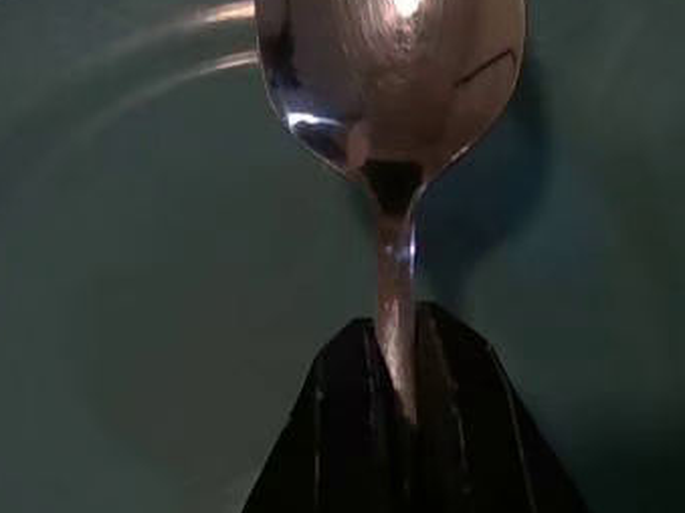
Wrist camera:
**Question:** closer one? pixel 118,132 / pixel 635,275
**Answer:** pixel 635,275

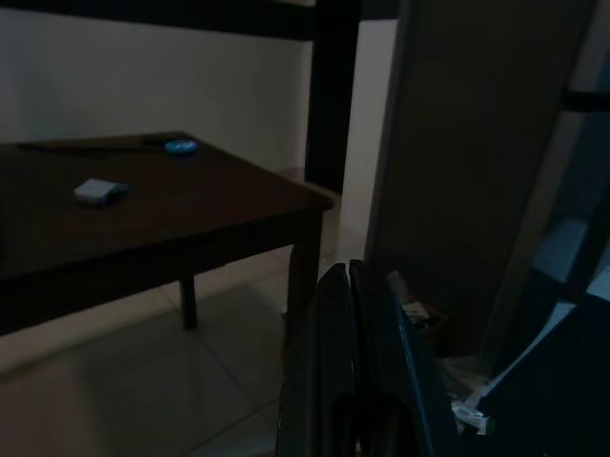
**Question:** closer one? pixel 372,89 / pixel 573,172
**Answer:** pixel 573,172

